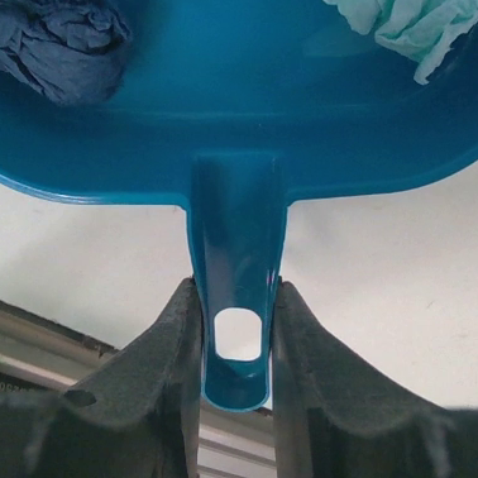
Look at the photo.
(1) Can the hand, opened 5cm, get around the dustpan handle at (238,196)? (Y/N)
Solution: Y
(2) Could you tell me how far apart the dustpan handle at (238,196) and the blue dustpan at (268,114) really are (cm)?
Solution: 2.3cm
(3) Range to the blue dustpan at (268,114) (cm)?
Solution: 13.0cm
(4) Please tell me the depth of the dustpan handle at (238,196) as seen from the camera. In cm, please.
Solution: 12.1cm
